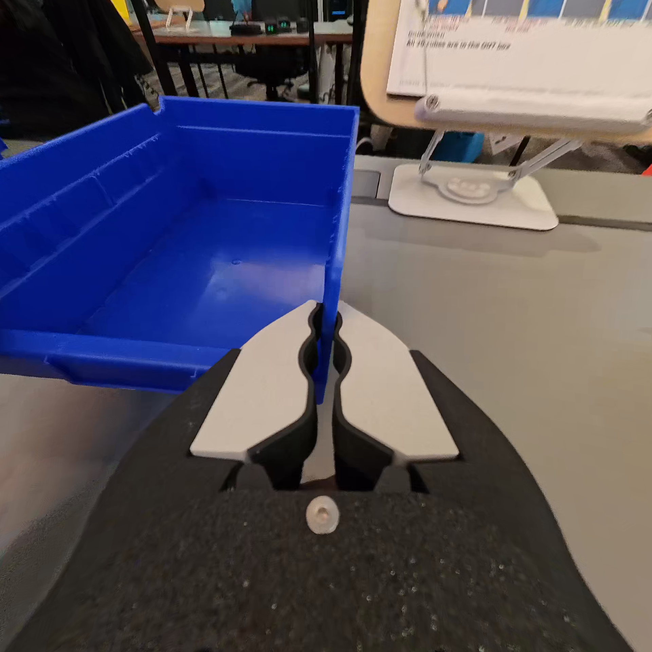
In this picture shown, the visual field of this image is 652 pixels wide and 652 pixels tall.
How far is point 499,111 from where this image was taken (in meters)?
0.26

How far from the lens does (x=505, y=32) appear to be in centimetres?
25.1

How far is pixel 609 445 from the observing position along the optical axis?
0.20 metres

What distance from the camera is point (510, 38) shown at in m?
0.25

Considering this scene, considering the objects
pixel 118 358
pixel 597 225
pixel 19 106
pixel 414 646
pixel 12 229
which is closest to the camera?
pixel 414 646

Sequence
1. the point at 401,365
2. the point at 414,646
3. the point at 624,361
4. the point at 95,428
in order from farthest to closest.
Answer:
the point at 624,361 → the point at 95,428 → the point at 401,365 → the point at 414,646

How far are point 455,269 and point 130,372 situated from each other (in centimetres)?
31.8

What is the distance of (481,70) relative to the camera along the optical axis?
0.858 ft

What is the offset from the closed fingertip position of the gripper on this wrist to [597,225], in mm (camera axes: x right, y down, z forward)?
(367, -126, 226)

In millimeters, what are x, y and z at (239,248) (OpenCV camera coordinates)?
(-90, -81, 285)

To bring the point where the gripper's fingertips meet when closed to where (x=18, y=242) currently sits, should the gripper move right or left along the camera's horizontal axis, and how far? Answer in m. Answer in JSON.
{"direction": "left", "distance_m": 0.196}

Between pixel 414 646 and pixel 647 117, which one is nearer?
pixel 414 646

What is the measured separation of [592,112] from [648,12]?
82 millimetres

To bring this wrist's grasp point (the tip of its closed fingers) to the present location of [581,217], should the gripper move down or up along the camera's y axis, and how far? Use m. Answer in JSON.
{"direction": "up", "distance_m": 0.141}

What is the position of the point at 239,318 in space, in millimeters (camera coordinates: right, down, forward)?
(-71, -7, 225)

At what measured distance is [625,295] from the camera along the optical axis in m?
0.29

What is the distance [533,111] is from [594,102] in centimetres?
5.3

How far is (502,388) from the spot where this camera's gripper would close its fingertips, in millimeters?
176

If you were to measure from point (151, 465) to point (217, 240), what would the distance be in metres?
0.28

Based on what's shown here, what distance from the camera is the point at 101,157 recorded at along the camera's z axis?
23.0 cm

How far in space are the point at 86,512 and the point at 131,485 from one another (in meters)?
0.18

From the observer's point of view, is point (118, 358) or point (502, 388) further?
point (502, 388)

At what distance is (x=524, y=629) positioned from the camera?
3.8 centimetres

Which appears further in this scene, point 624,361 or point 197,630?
point 624,361

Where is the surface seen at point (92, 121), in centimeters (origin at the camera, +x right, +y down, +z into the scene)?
(-74.8, -65.5, 87.7)

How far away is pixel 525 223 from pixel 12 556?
1.858 feet

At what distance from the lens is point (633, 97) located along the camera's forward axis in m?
0.25
